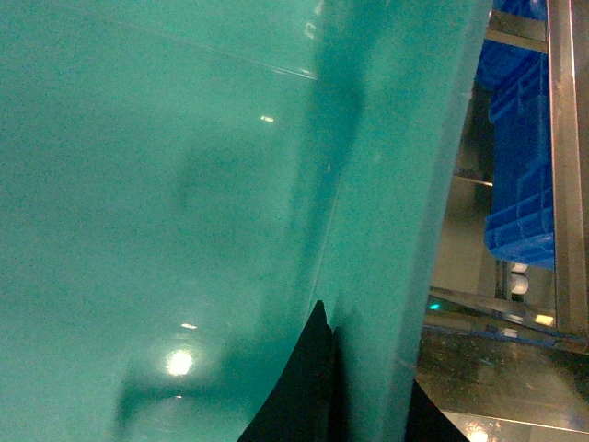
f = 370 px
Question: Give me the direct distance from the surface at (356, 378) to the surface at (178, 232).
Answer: roughly 112 mm

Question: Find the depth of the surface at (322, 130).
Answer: roughly 165 mm

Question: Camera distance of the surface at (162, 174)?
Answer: roughly 163 mm

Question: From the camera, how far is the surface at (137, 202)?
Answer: roughly 162 mm

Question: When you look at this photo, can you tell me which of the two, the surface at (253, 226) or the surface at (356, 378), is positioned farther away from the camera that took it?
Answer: the surface at (253, 226)

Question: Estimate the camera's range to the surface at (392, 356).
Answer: roughly 62 mm

